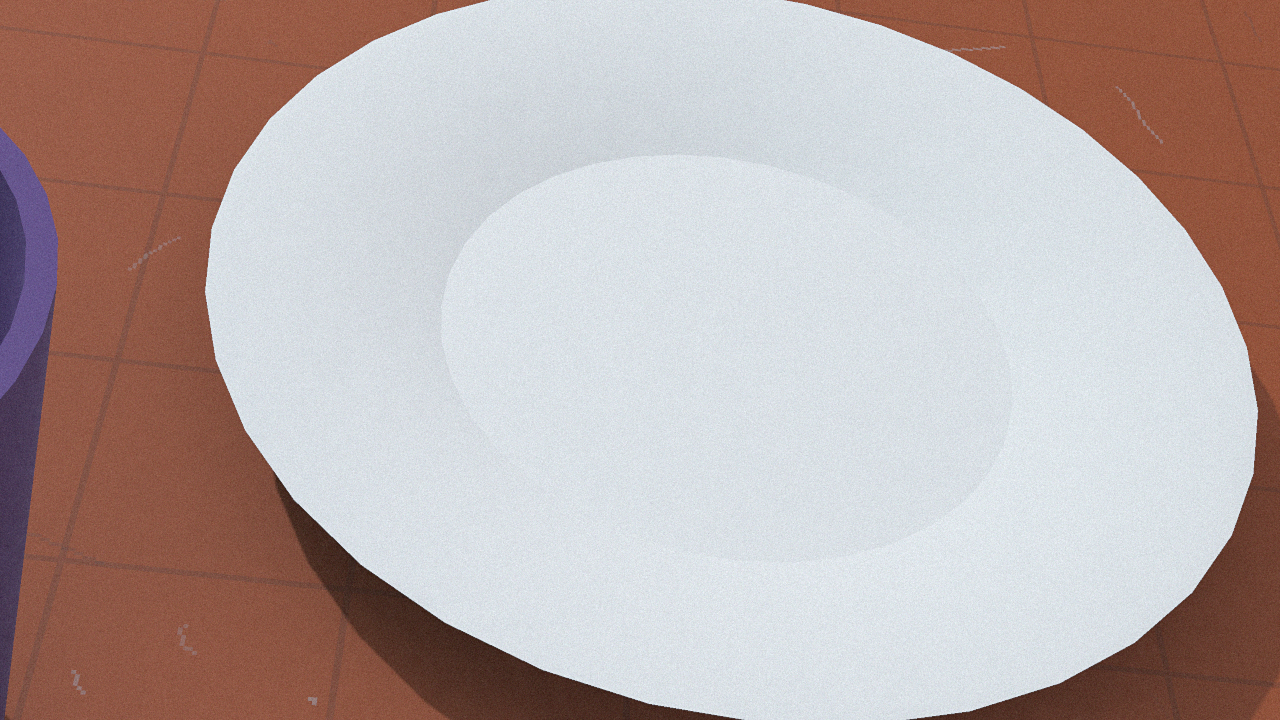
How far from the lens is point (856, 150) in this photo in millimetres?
359

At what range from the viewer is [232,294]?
11.84 inches

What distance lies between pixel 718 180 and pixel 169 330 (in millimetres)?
98

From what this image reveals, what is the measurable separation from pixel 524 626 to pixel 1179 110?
195 millimetres

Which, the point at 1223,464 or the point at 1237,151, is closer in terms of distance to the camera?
the point at 1223,464

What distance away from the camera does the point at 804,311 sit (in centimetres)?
33.2

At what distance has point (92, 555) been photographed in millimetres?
281

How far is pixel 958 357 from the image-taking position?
33.0cm

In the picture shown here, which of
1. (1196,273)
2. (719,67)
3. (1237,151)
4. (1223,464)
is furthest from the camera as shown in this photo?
(1237,151)

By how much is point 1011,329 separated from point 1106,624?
6.9 cm

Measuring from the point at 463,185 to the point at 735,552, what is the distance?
3.28 inches

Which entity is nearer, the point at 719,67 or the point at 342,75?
the point at 342,75

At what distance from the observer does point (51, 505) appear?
0.29 m

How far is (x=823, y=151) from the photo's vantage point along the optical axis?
1.179ft

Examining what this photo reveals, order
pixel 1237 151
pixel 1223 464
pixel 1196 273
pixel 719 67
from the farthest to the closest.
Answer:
pixel 1237 151 → pixel 719 67 → pixel 1196 273 → pixel 1223 464

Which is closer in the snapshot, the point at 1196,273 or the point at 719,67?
the point at 1196,273

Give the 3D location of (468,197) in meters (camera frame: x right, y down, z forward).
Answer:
(-0.028, -0.027, 0.337)

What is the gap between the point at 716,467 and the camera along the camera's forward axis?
305 millimetres

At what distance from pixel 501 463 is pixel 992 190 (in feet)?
0.35

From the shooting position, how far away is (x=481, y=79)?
35.1 cm

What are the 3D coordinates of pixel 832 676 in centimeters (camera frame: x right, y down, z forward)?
(2.5, 4.1, 26.8)

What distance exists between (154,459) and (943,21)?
0.19 meters

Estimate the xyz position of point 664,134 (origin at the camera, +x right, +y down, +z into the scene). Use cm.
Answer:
(0.4, -3.9, 35.7)
